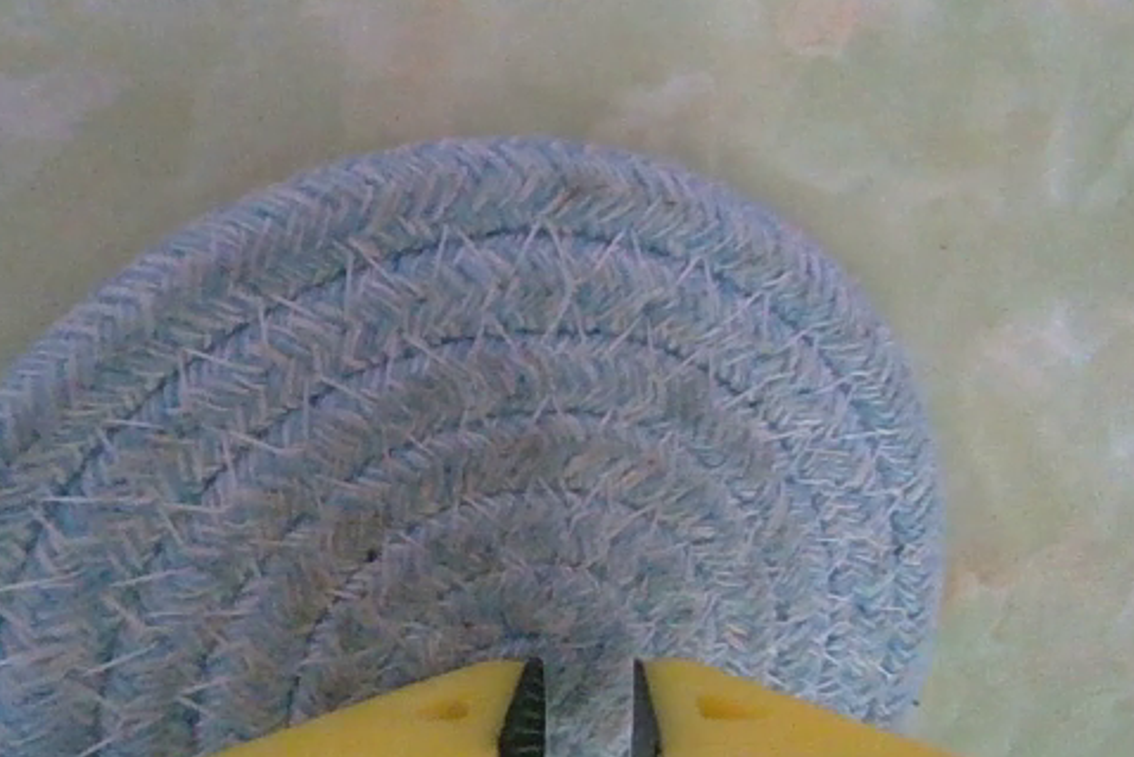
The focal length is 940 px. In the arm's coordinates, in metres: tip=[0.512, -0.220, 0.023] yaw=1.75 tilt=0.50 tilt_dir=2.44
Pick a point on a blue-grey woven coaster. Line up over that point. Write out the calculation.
Blue-grey woven coaster: at (442, 406)
Where the gripper would land: (582, 644)
Gap right in the image ~ -0.015 m
Gap up in the image ~ 0.026 m
Image right, in the arm's axes = (cos(yaw), sin(yaw)) = (cos(1.75), sin(1.75)) = (-0.178, 0.984)
Image up, in the arm's axes = (-sin(yaw), cos(yaw)) = (-0.984, -0.178)
Move = gap right * image right + gap up * image up = -0.015 * (-0.178, 0.984) + 0.026 * (-0.984, -0.178) = (-0.023, -0.019) m
Target = tip + move = (0.512, -0.220) + (-0.023, -0.019) = (0.489, -0.239) m
Length of the move = sqrt((-0.023)**2 + (-0.019)**2) = 0.030 m
Lined up before moving (within 0.02 m)? 0.030 >= 0.02, so no
